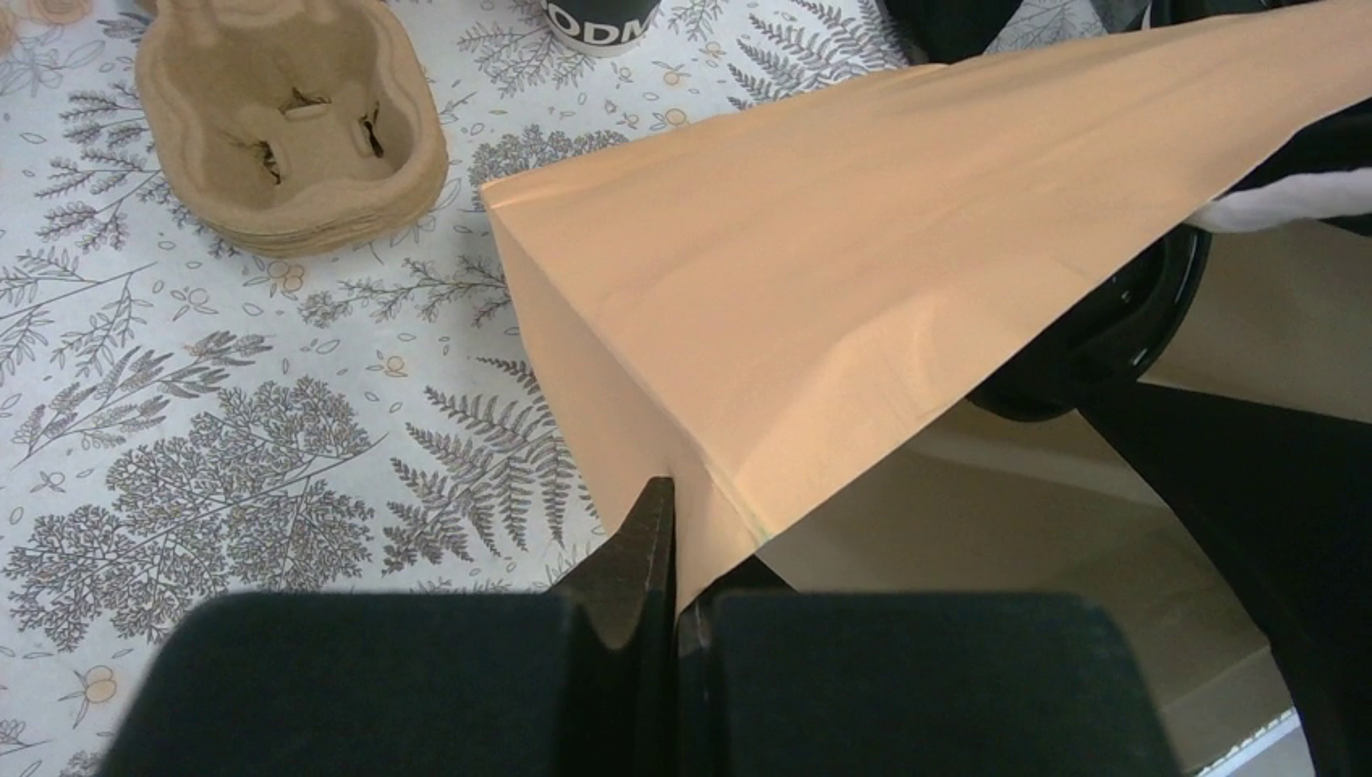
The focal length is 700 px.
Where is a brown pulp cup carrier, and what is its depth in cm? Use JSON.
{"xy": [283, 88], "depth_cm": 31.3}
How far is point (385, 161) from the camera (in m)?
0.32
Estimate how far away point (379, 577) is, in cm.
32.2
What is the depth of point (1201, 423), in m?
0.17
